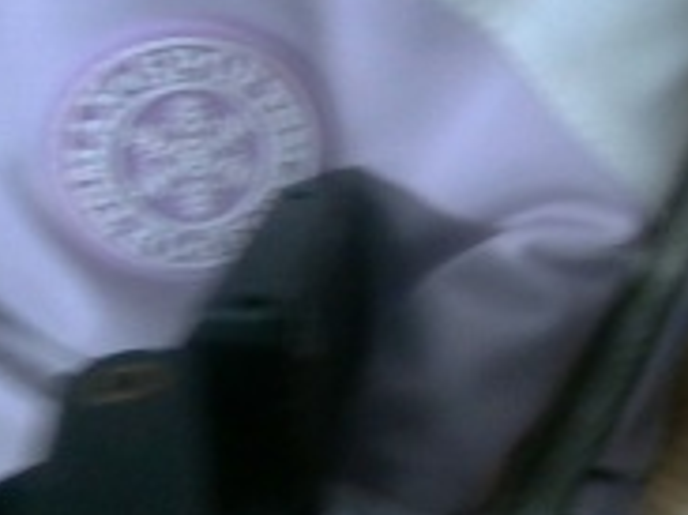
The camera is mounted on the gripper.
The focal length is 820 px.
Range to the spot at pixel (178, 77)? 4.4 in
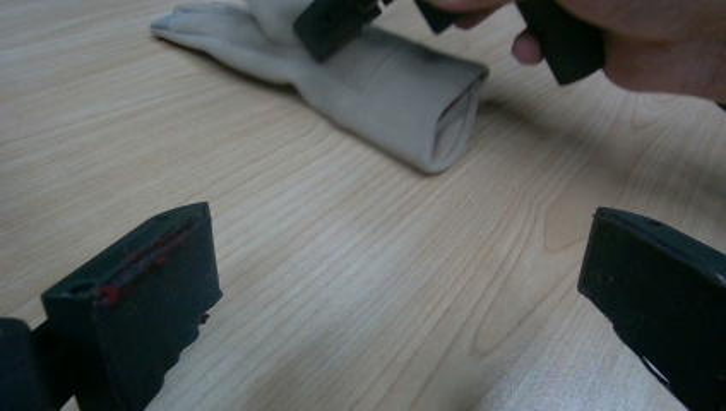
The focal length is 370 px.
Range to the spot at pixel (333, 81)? 8.1 in
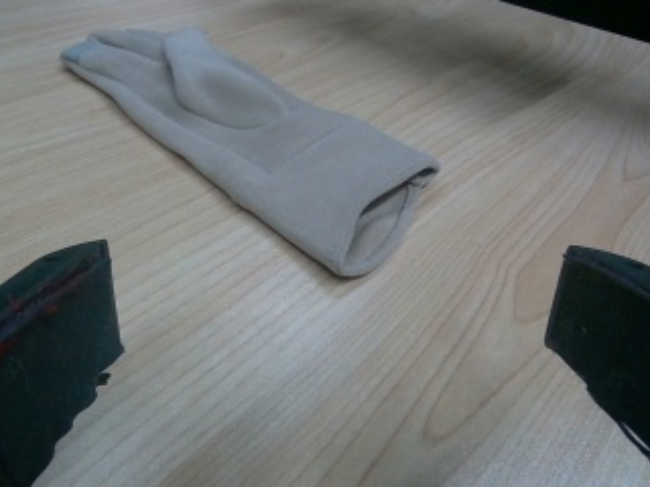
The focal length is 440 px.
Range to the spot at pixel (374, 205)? 7.7 in
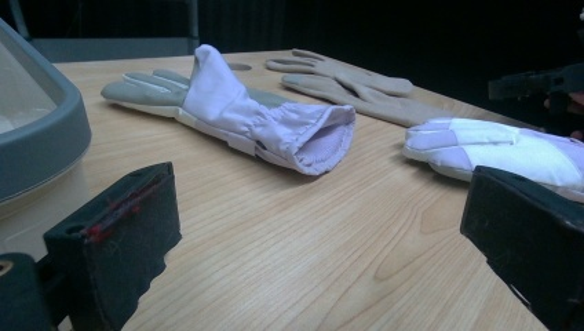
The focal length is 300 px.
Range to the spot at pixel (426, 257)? 7.1 in
